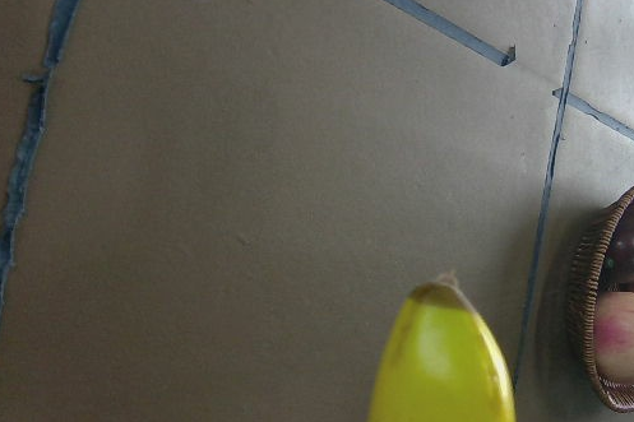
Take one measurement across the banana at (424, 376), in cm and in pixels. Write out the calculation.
Actual size: about 3.1 cm
Edge pixels: (376, 376), (508, 376)
Size in the image = 508 - 376 = 132 px
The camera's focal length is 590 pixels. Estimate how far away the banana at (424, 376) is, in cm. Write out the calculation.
Depth = focal length * actual size / size in the image = 590 * 3.1 / 132 = 13.9 cm
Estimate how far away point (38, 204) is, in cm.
24.3
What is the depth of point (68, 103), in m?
0.25
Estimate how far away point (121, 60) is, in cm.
26.2
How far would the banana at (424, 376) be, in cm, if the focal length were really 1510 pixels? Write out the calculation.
Depth = focal length * actual size / size in the image = 1510 * 3.1 / 132 = 35.5 cm
